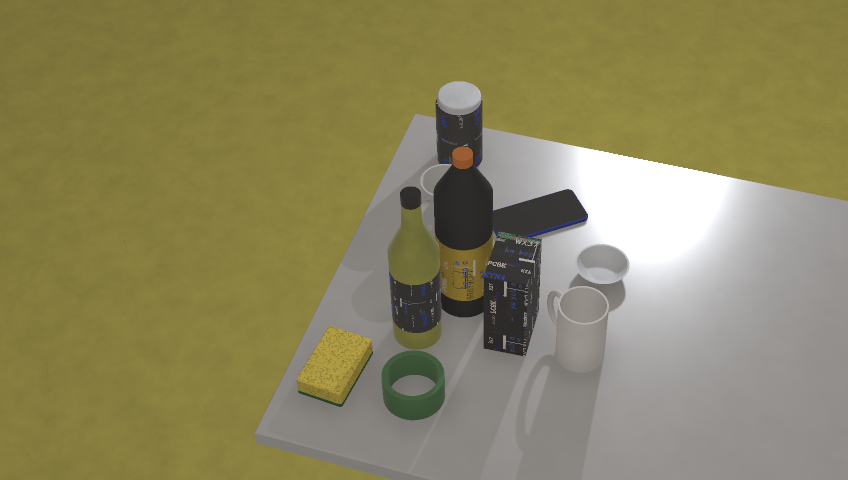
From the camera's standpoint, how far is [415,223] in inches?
80.06

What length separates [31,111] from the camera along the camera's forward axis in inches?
152.70

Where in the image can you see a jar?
[459,121]

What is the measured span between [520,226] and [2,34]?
7.520 feet

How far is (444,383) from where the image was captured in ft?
6.932

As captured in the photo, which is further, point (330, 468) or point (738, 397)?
point (330, 468)

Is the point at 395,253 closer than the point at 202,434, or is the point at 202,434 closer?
the point at 395,253

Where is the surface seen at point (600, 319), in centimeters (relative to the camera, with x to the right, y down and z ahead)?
(25.7, 11.6, 208.5)

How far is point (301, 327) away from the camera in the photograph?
10.918ft

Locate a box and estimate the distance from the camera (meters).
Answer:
(511, 293), 2.089 meters

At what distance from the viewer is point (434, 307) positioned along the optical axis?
2.150 m

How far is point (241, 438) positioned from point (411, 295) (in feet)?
3.710

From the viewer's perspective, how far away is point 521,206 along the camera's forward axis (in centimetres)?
239.6

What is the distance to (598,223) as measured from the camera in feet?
7.793

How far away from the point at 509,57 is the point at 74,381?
4.953 feet

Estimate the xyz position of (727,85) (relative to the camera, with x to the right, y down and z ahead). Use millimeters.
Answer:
(819, -417, 3865)

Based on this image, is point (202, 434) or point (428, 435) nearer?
point (428, 435)

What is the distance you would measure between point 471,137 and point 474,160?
0.057m

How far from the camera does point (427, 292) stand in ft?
6.934
